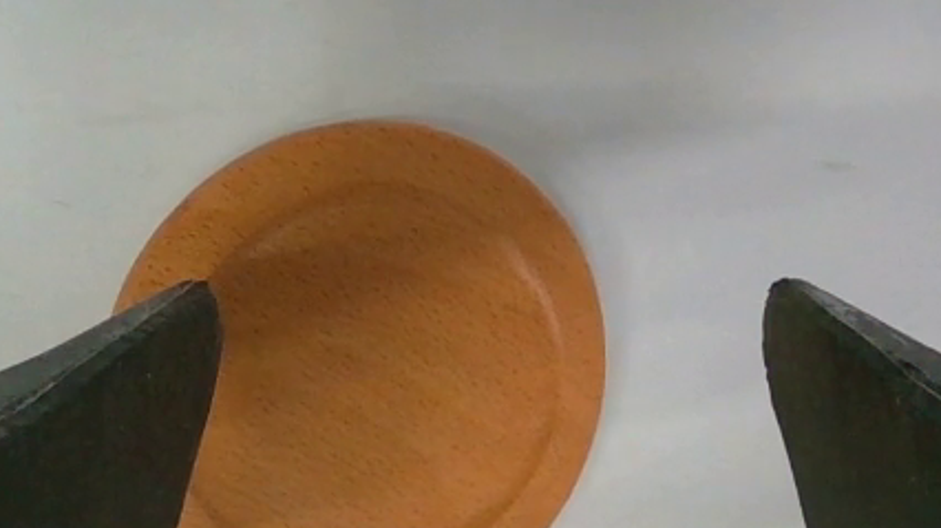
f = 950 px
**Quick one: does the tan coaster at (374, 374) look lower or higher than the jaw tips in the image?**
lower

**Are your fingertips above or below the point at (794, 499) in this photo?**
above

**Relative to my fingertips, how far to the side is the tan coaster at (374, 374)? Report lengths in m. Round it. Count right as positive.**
-0.02

